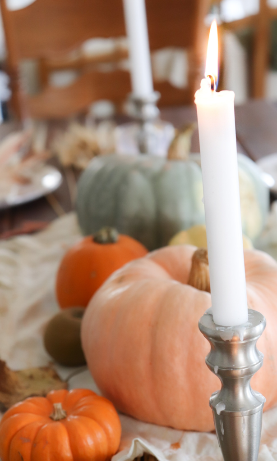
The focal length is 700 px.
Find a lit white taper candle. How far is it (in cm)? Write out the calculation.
Location: (220, 196)
Endpoints: (211, 25), (230, 325)
Apparent size = √((230 − 211)² + (325 − 25)²) = 301 px
Physical size ≈ 16.9 cm
Distance = focal length × physical size / apparent size = 700 × 16.9 / 301 = 39.3 cm
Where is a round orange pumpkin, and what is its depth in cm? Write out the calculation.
Location: (94, 265)
Endpoints: (57, 296), (127, 235)
Apparent size = √((127 − 57)² + (296 − 235)²) = 93 px
Physical size ≈ 8.2 cm
Distance = focal length × physical size / apparent size = 700 × 8.2 / 93 = 61.7 cm
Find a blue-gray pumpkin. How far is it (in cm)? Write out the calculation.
Location: (158, 197)
Endpoints: (78, 196), (268, 199)
Apparent size = √((268 − 78)² + (199 − 196)²) = 190 px
Physical size ≈ 19.1 cm
Distance = focal length × physical size / apparent size = 700 × 19.1 / 190 = 70.4 cm
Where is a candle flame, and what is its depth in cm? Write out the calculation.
Location: (212, 53)
Endpoints: (214, 19), (214, 82)
Apparent size = 82 − 19 = 63 px
Physical size ≈ 3.6 cm
Distance = focal length × physical size / apparent size = 700 × 3.6 / 63 = 40.0 cm
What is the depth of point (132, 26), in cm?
81.4
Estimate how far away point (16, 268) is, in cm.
71.2
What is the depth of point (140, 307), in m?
0.494
